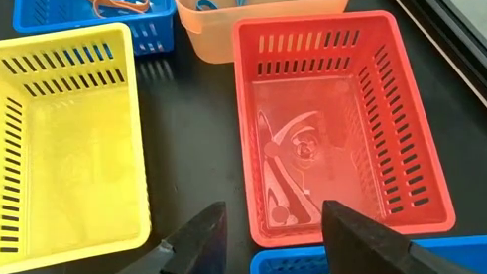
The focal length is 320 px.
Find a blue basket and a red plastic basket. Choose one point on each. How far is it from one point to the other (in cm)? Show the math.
Blue basket: pixel (53, 8), depth ≈ 26.3 cm
Red plastic basket: pixel (336, 139), depth ≈ 25.1 cm
Difference across the image ≈ 25.4 cm
Depth difference = 26.3 − 25.1 = 1.2 cm
Total distance = √(difference across the image² + depth difference²) = √(25.4² + 1.2²) = 25.4 cm
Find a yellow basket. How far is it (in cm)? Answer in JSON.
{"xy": [46, 199], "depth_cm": 23.3}
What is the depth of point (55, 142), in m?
0.249
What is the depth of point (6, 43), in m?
0.214
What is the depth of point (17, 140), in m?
0.239
